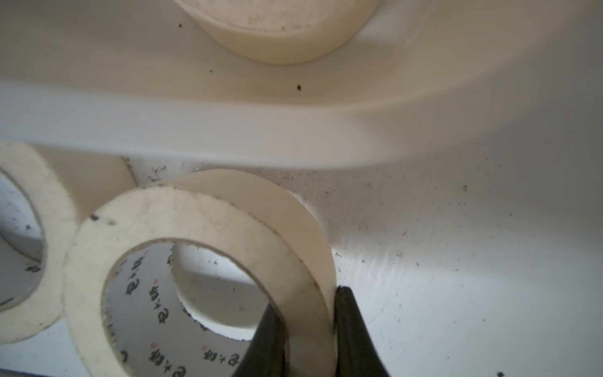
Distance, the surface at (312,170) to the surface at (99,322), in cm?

12

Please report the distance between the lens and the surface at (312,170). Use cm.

13

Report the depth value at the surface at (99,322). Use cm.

9

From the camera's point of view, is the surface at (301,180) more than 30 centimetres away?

no

